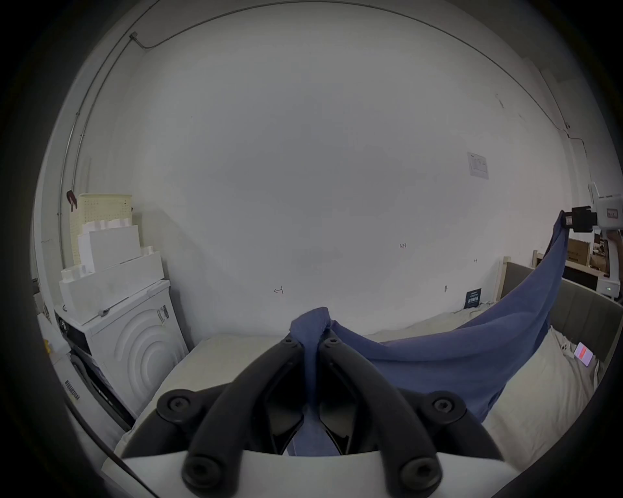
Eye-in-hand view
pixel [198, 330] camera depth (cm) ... 94.2
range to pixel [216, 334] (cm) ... 87.3
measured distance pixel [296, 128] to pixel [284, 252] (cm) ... 61.6
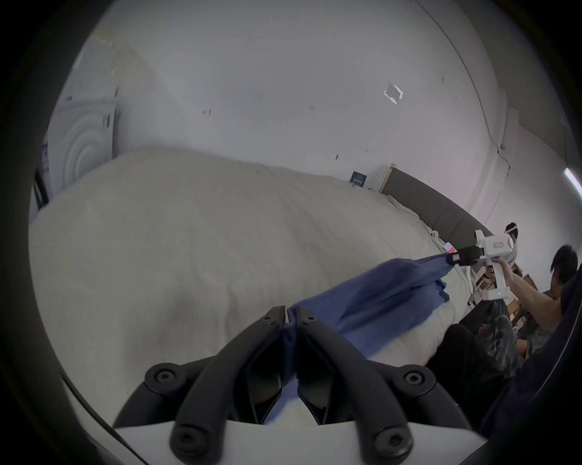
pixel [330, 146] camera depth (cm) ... 117.8
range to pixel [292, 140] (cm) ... 107.0
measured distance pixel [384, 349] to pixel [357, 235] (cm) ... 38.6
